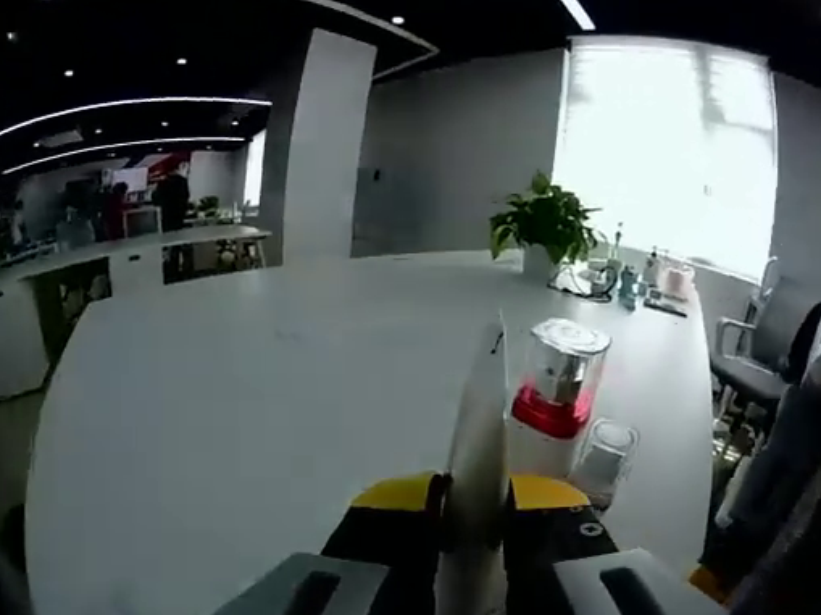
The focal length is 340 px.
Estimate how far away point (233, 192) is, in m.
4.38
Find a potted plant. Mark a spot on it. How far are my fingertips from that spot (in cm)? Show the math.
Where the fingertips would meet: pixel (455, 448), depth ≈ 12.4 cm
Potted plant: pixel (544, 220), depth ≈ 108.1 cm
Ahead = object depth − fingertip depth = 108.1 − 12.4 = 95.7 cm
Right of the fingertips ≈ 27.8 cm
Down from the fingertips ≈ -37.3 cm
Total distance = √(ahead² + right² + down²) = √(95.7² + 27.8² + (-37.3)²) = 106.4 cm
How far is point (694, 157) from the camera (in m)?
1.78
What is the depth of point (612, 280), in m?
1.17
